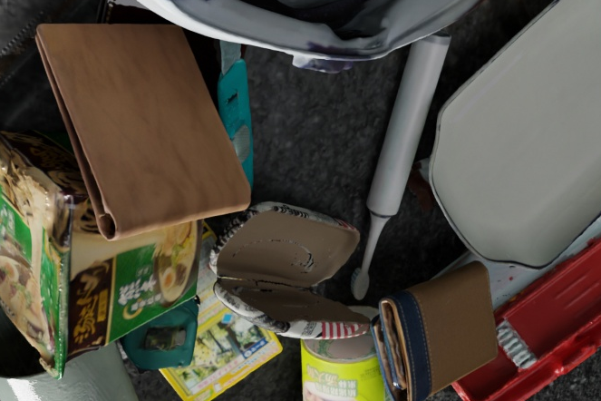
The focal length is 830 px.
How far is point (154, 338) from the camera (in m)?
0.551
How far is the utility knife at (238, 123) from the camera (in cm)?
51.6
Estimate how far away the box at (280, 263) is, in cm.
59.1
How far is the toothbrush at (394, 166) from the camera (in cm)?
63.5
